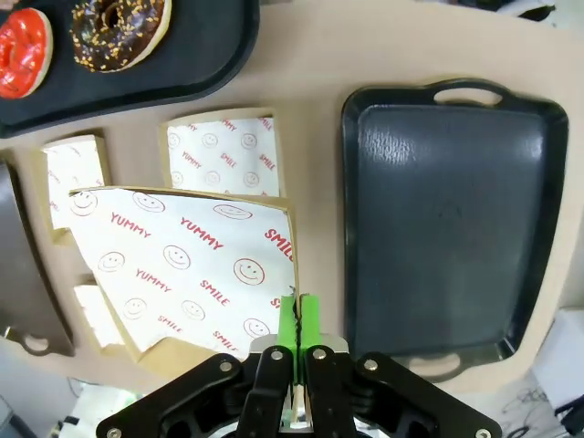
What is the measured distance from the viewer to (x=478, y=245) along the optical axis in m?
0.379

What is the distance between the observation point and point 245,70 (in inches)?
12.74

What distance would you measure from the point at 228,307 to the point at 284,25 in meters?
0.286

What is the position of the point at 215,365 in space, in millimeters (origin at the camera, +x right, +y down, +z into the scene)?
(-27, 46, 101)

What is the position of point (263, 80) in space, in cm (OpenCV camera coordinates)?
(-3.5, -15.4, 32.7)

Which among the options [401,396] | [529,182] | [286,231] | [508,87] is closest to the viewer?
[401,396]

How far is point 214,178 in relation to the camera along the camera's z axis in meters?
0.369

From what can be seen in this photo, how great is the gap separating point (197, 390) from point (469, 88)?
1.208ft

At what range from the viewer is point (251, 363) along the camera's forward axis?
107 mm

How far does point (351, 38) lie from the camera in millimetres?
304

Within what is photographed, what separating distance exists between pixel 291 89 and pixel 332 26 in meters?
0.082

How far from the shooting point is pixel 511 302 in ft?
1.349

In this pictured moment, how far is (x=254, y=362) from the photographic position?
0.353 feet

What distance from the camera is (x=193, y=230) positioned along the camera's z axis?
150mm

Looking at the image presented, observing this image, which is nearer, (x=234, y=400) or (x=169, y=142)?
(x=234, y=400)

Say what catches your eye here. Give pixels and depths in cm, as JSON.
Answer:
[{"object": "shallow cardboard box", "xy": [182, 264], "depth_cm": 16.0}]

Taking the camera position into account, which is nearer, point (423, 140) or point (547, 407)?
point (423, 140)

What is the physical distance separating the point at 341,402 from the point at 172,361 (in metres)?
0.148
